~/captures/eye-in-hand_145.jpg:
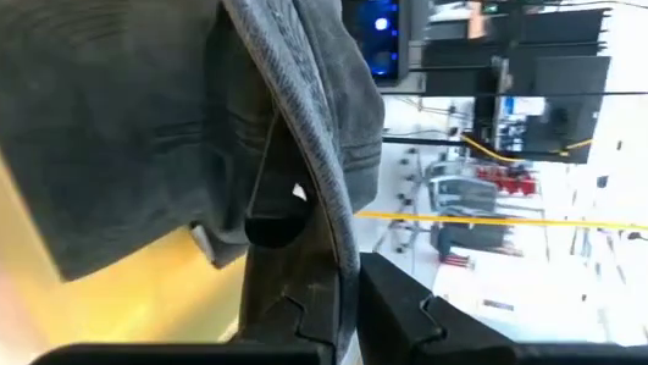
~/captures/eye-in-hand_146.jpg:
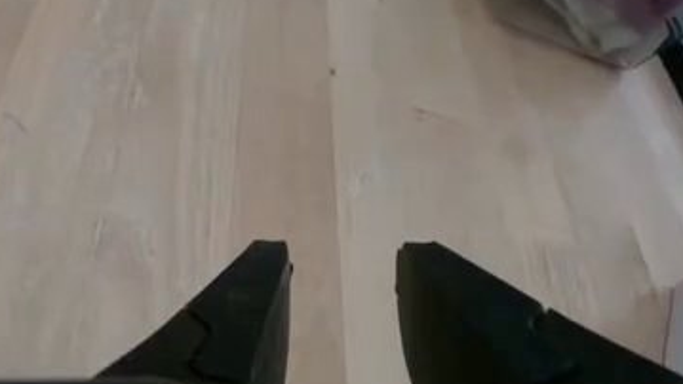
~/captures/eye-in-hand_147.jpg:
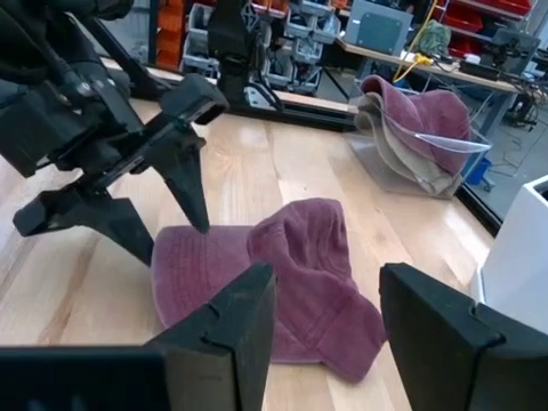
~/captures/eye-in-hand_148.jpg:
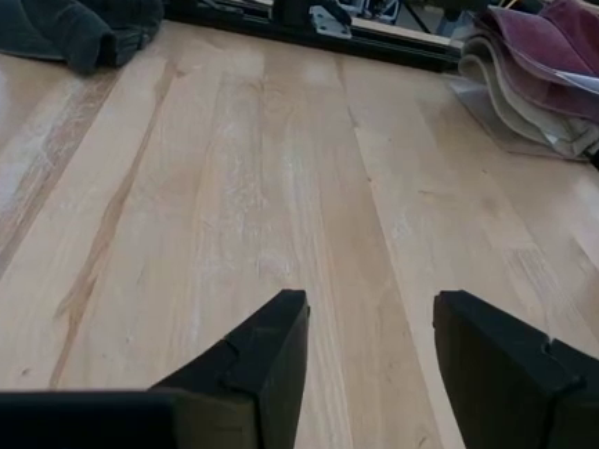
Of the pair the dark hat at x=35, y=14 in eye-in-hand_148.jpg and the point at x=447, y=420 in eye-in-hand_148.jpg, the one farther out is the dark hat at x=35, y=14 in eye-in-hand_148.jpg.
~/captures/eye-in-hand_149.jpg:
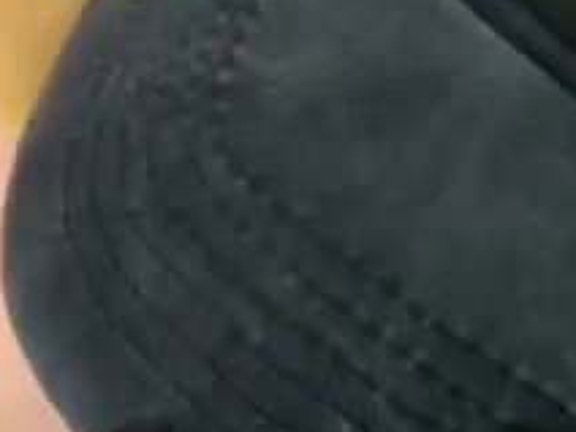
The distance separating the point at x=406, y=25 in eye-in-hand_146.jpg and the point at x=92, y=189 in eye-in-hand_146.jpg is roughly 0.225 m.
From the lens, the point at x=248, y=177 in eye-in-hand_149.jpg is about 0.128 m away.
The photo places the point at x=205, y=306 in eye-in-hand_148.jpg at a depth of 0.264 m.
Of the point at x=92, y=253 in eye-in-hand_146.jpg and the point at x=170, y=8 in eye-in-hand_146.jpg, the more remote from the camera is the point at x=170, y=8 in eye-in-hand_146.jpg.
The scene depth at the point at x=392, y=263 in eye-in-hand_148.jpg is 0.321 m.
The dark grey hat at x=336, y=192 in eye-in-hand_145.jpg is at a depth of 0.093 m.
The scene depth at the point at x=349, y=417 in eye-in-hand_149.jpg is 0.117 m.
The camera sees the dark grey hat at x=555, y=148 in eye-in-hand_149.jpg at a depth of 0.140 m.
